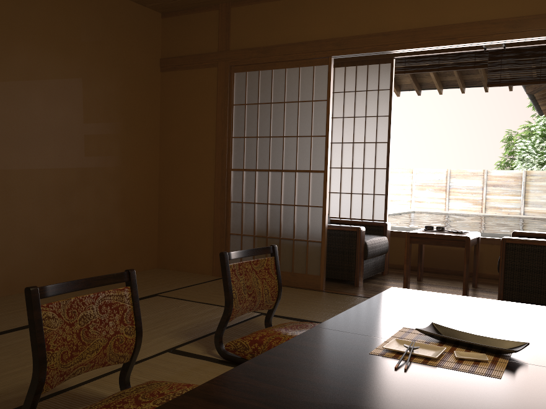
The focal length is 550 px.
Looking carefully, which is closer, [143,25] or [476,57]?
[143,25]

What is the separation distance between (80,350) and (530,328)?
1.72 metres

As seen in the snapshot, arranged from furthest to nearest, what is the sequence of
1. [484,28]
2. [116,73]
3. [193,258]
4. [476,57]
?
1. [476,57]
2. [193,258]
3. [116,73]
4. [484,28]

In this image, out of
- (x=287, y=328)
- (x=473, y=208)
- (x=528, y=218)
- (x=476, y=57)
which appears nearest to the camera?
(x=287, y=328)

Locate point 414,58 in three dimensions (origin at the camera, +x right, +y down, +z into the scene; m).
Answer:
(1.52, -1.56, 5.91)

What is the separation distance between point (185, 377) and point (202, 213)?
2.80 metres

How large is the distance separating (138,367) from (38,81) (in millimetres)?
2604

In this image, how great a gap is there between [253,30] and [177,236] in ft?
6.72

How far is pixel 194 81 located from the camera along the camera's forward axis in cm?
519

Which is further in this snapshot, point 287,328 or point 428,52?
point 428,52

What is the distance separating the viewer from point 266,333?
2684 millimetres

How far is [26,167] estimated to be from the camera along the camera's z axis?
13.5ft

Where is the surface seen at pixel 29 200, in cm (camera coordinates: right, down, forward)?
(-185, -3, 416)

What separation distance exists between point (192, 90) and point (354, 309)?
133 inches

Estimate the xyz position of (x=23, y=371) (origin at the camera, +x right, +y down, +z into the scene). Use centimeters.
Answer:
(-114, 77, 250)

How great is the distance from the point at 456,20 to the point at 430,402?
3.34 meters

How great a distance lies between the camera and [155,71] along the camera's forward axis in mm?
5319

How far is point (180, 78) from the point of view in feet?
17.3

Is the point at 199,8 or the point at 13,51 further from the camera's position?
the point at 199,8

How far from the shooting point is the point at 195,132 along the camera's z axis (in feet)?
17.1

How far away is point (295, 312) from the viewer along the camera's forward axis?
3818 mm

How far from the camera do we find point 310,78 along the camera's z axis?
8.42 meters

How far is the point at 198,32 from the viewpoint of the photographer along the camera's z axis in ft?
16.9
